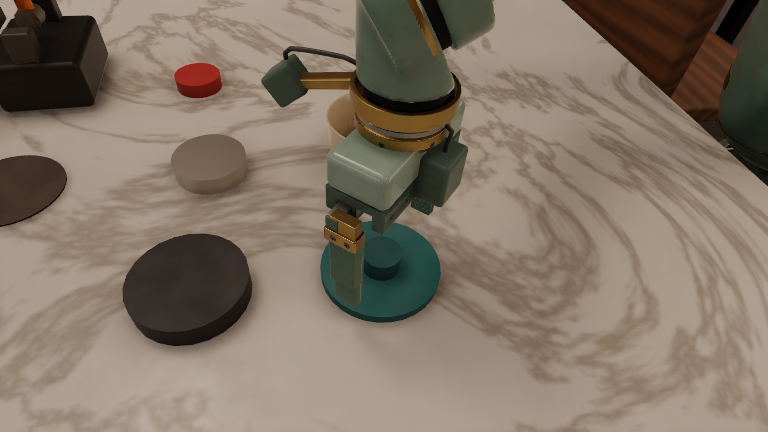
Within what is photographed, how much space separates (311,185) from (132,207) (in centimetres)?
17.9

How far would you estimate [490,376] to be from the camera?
1.260ft

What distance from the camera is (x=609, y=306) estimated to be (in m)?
0.44

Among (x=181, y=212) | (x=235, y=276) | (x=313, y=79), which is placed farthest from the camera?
(x=181, y=212)

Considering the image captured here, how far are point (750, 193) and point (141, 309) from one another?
0.65 meters

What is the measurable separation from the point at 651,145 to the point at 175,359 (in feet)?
1.93

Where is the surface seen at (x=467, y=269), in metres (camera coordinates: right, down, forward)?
(0.079, 0.050, 0.456)

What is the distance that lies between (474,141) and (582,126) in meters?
0.15

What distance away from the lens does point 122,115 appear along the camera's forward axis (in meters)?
0.58

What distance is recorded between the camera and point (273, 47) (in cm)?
71.6

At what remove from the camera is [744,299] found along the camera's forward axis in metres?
0.45

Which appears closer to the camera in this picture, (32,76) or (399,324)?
(399,324)

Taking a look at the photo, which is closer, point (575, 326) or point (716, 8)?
point (575, 326)

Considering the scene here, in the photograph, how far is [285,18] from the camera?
2.568ft

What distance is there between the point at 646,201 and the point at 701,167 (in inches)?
4.46

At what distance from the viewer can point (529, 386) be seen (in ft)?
1.25

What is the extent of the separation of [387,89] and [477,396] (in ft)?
0.80

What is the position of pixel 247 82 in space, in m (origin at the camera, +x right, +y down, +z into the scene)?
(-0.183, -0.179, 0.648)

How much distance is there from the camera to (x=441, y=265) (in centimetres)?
45.7

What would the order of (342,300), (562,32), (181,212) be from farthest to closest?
(562,32) → (181,212) → (342,300)

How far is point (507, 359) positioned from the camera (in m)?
0.40

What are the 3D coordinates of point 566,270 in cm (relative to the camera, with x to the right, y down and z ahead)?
(17.5, 5.2, 46.3)

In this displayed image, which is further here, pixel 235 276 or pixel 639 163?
pixel 639 163
